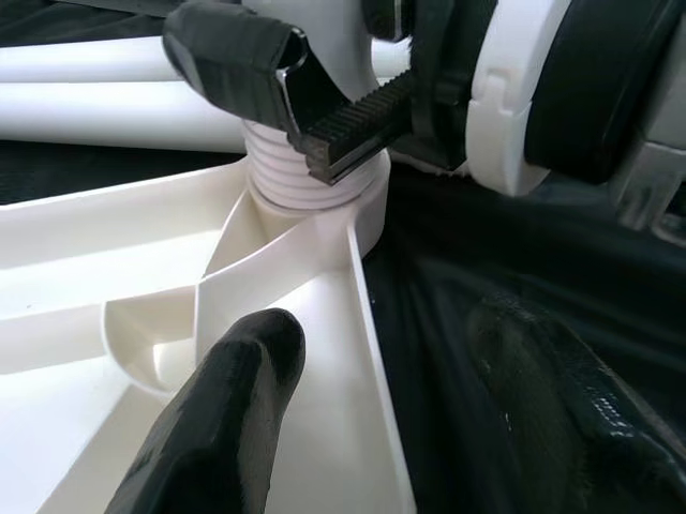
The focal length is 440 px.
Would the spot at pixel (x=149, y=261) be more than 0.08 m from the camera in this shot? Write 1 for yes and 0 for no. 1
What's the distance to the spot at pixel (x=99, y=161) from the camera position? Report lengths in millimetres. 228 mm.
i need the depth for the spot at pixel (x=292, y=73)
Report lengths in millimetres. 88 mm.
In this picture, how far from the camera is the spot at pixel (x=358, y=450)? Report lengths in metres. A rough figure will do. 0.14 m.
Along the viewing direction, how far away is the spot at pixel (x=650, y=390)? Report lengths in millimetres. 145 mm.
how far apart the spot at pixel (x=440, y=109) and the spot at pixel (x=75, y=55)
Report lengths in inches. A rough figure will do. 9 in.
